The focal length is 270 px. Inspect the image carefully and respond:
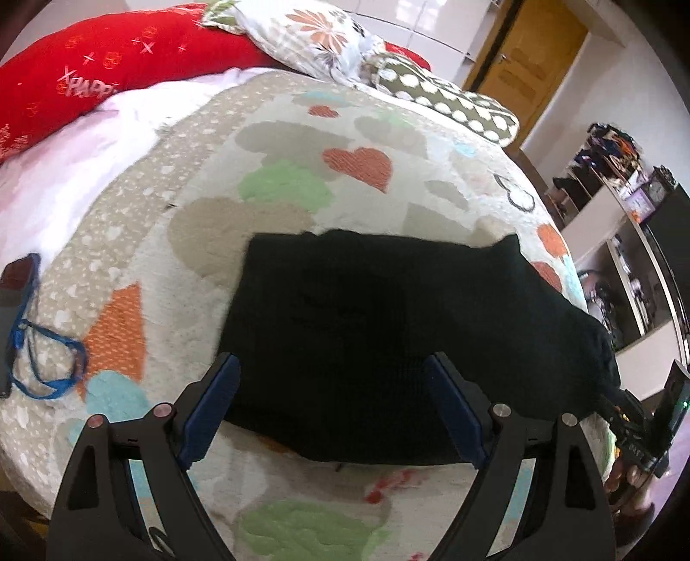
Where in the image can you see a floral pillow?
(311,34)

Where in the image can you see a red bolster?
[86,73]

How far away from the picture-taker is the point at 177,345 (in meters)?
0.152

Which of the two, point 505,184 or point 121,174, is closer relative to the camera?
point 121,174

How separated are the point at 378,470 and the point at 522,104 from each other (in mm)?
3224

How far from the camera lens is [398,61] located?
442 millimetres

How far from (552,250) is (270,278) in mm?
429

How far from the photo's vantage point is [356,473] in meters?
0.135

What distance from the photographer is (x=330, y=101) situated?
38.2 cm

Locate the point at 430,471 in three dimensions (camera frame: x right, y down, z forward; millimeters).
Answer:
(69, 133, 142)

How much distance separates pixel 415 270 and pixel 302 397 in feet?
0.417

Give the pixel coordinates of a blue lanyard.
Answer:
[26, 337]

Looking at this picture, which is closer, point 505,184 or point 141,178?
point 141,178

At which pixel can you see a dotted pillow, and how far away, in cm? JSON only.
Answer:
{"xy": [444, 99], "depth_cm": 48.5}

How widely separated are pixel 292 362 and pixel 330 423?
39 mm

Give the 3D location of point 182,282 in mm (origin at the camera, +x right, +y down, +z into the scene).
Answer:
(-111, 0, 177)

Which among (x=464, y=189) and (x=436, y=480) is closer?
(x=436, y=480)

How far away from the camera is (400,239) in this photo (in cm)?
21.9

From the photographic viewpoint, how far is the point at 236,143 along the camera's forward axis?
27.9 centimetres

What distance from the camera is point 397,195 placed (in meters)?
0.288

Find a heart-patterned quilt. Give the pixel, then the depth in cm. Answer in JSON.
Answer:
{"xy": [280, 185], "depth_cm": 25.3}

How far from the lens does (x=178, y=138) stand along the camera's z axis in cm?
26.5

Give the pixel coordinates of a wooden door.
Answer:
[517,64]
